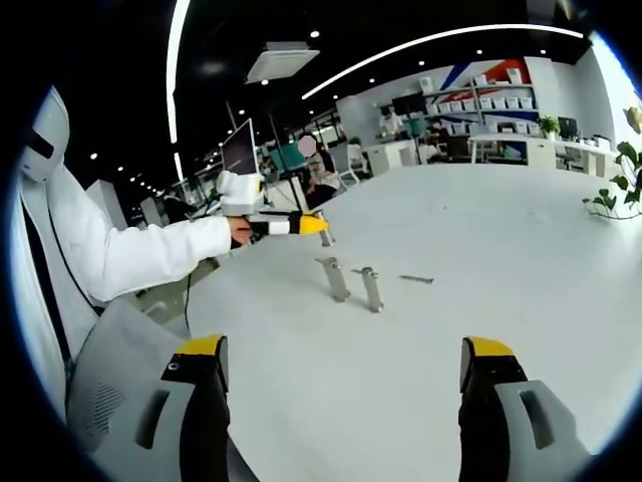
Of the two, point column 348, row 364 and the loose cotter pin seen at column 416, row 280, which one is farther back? That's the loose cotter pin seen at column 416, row 280.
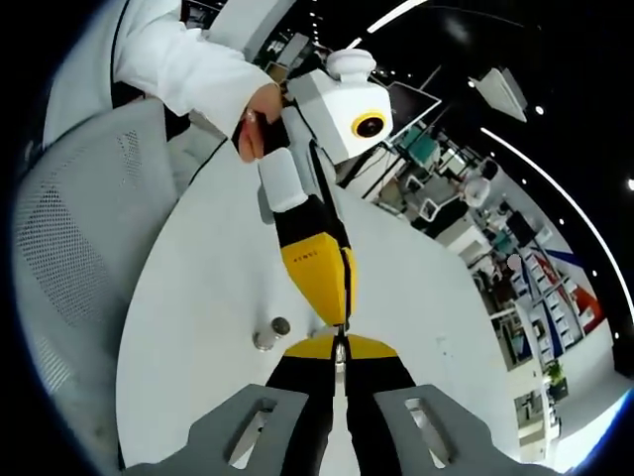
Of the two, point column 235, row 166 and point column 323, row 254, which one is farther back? That's point column 235, row 166.
